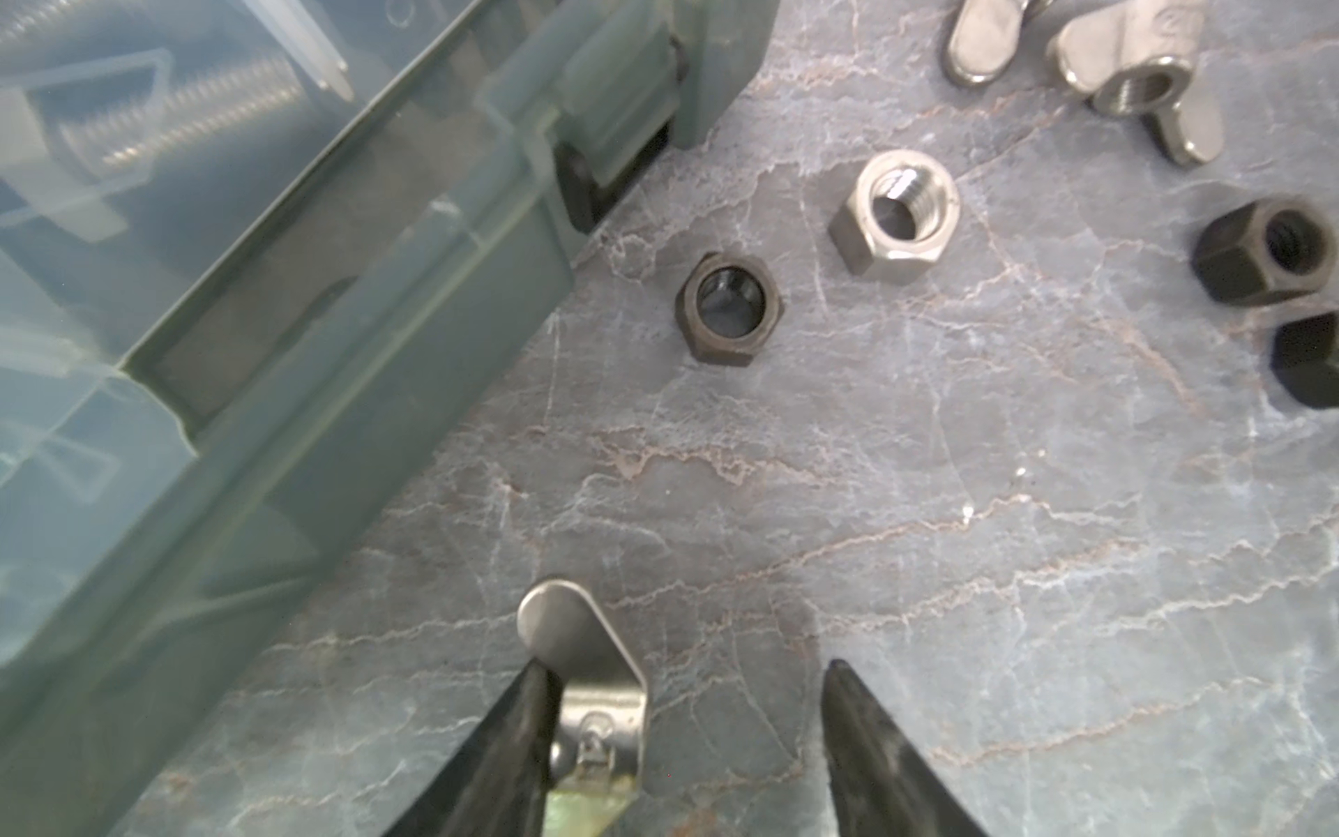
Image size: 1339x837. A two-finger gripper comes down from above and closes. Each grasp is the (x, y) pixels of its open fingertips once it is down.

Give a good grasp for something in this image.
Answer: [[709, 403], [755, 243]]

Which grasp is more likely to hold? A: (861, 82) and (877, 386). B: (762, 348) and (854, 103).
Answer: A

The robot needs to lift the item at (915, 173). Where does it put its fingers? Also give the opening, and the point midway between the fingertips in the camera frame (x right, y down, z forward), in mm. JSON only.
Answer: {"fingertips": [[815, 156], [962, 302]], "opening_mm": 47, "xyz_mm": [48, -40, 110]}

